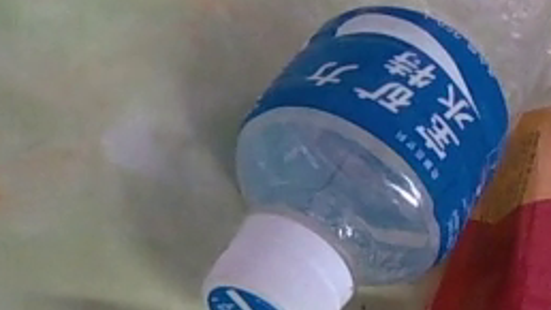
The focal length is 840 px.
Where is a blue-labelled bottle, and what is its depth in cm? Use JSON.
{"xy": [372, 142], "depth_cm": 19.4}
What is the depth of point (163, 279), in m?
0.217
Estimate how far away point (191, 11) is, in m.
0.242
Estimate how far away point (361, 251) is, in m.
0.205
